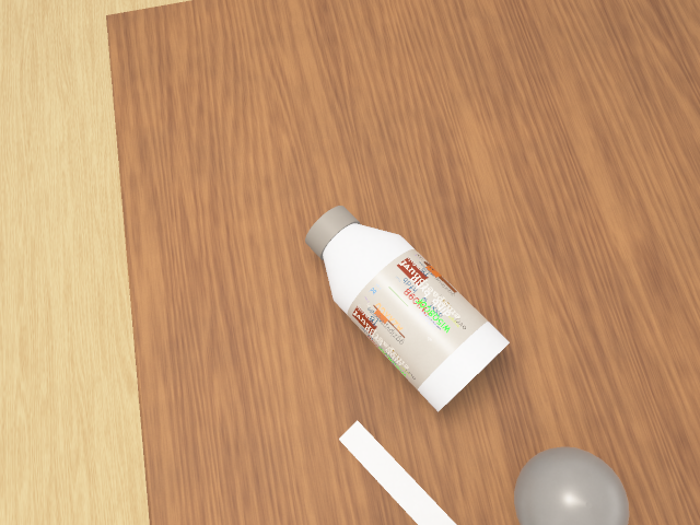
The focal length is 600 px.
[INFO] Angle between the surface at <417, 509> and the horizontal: 0 deg
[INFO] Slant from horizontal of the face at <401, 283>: 2 deg
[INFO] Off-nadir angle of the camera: 20 deg
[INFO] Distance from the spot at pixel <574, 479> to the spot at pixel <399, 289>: 4.6 in
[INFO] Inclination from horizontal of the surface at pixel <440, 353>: 22 deg
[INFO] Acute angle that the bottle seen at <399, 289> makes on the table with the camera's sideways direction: 48 deg
